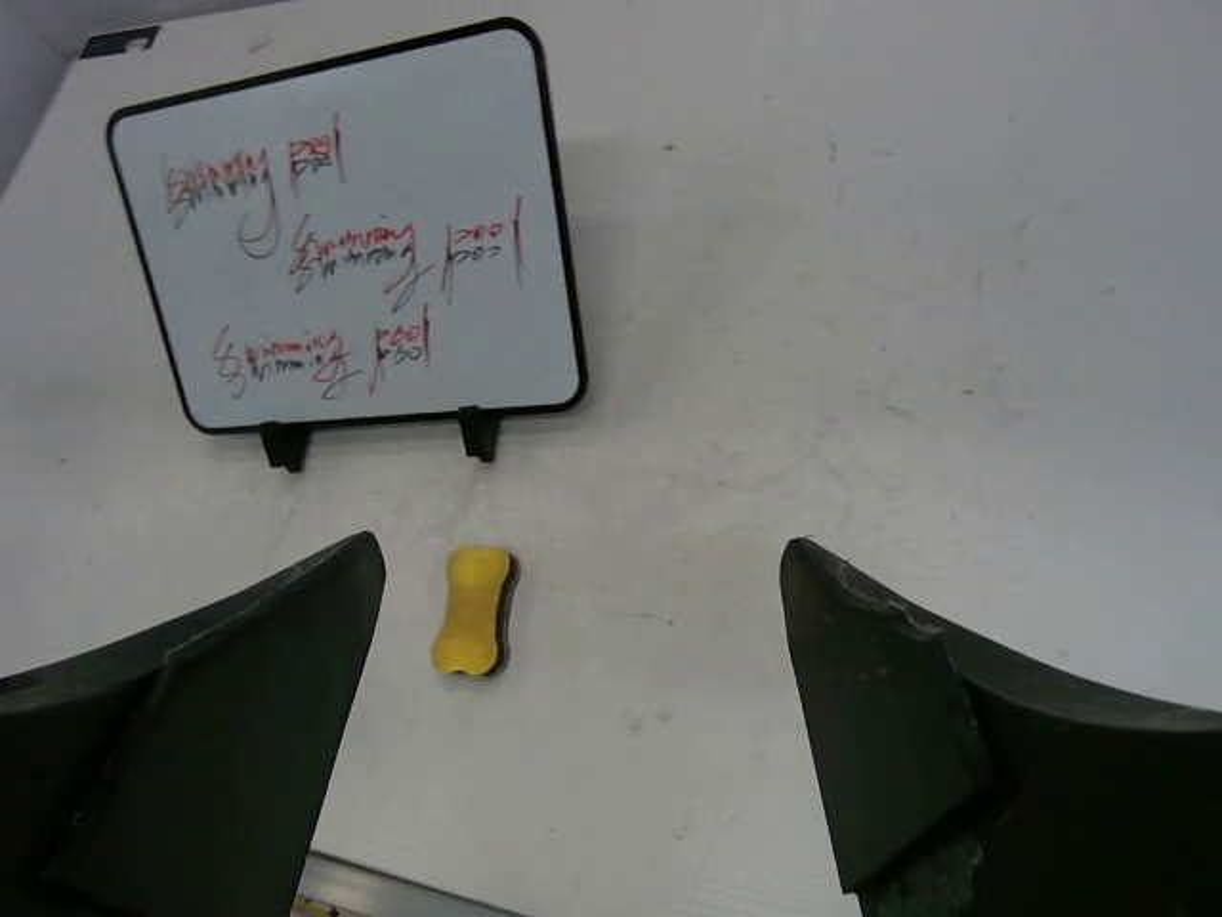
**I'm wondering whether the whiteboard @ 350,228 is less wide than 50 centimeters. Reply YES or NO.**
YES

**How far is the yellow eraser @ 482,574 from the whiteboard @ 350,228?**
22 centimeters

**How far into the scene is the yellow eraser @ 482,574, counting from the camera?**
43 centimeters

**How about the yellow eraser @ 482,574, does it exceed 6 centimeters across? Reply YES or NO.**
NO

